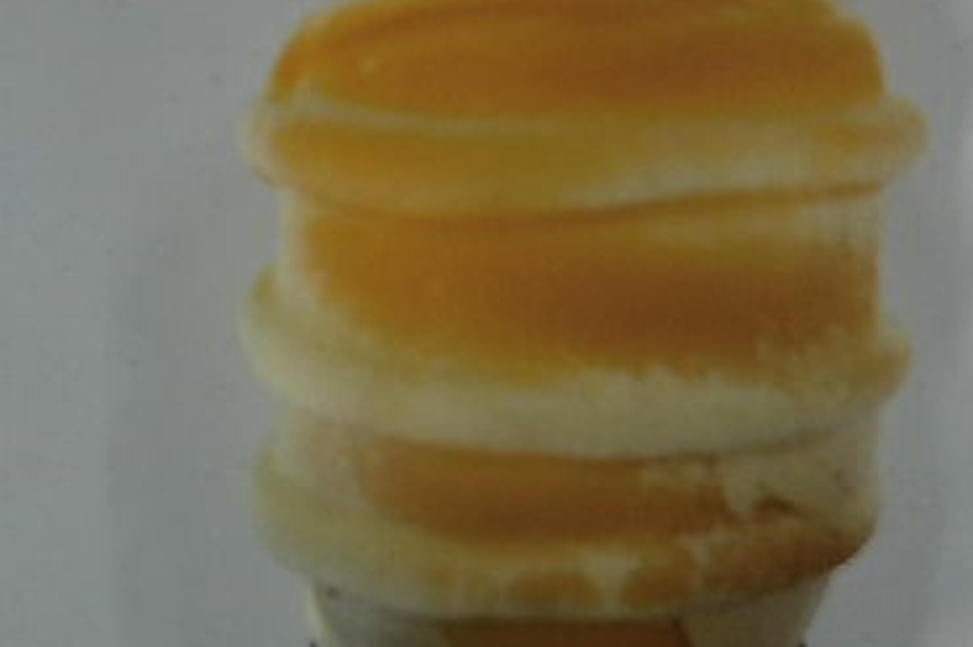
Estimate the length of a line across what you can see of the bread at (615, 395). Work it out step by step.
Real size ≈ 5.6 cm
Edge pixels: (270, 387), (888, 403)
Apparent size = √((888 - 270)² + (403 - 387)²) = 618 px
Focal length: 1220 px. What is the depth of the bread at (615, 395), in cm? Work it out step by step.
Depth = focal length × real size / apparent size = 1220 × 5.6 / 618 = 11.1 cm
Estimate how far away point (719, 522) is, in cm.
10.6
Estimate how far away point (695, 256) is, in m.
0.102
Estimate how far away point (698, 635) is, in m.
0.109
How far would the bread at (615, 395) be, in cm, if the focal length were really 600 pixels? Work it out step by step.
Depth = focal length × real size / apparent size = 600 × 5.6 / 618 = 5.4 cm
